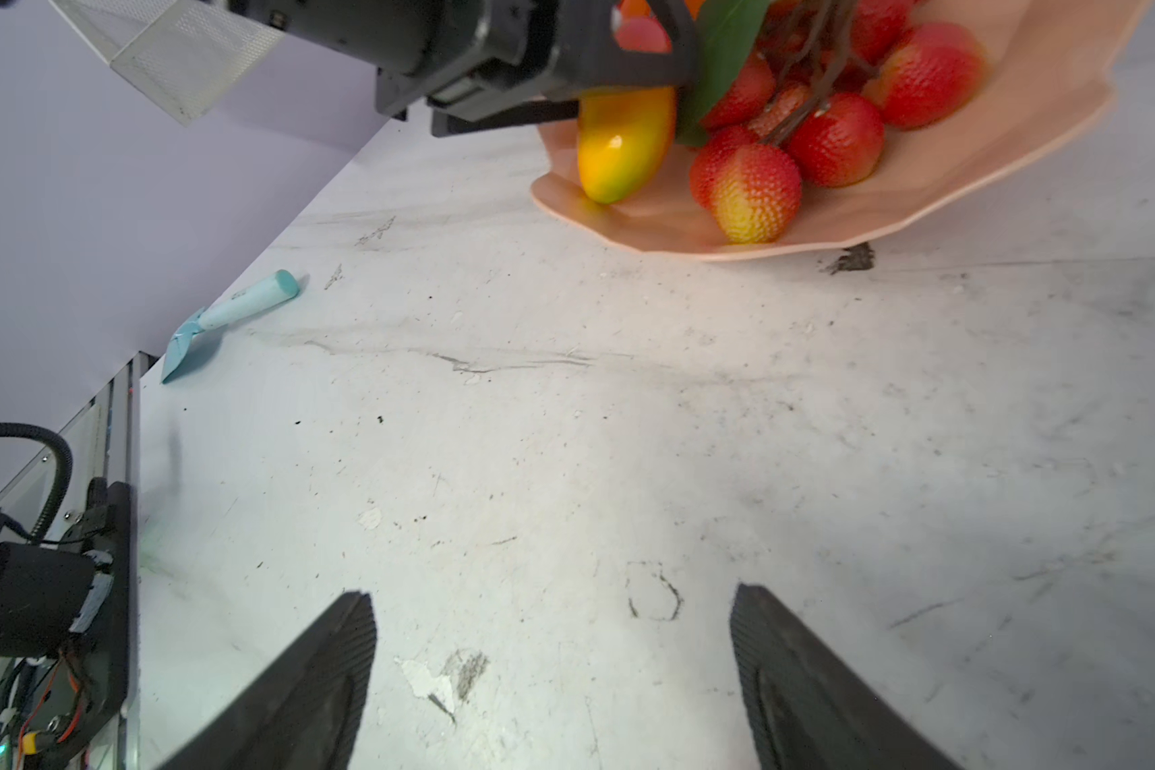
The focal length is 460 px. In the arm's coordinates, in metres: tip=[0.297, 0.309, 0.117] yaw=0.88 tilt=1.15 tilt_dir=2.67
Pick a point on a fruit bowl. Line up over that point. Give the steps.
Fruit bowl: at (1051, 15)
Spot straight below the gripper: (660, 653)
Error right in the picture ≈ 0.193 m
Error up in the picture ≈ 0.186 m
Picture right, in the arm's axes = (cos(yaw), sin(yaw)) = (cos(0.88), sin(0.88)) = (0.637, 0.771)
Picture up, in the arm's axes = (-sin(yaw), cos(yaw)) = (-0.771, 0.637)
Move = error right × picture right + error up × picture up = 0.193 × (0.637, 0.771) + 0.186 × (-0.771, 0.637) = (-0.020, 0.267) m
Goal = tip + move = (0.297, 0.309) + (-0.020, 0.267) = (0.277, 0.576) m
Distance to move = √((-0.020)² + 0.267²) = 0.268 m
Lined up already (within 0.02 m)? 0.268 ≥ 0.02, so no
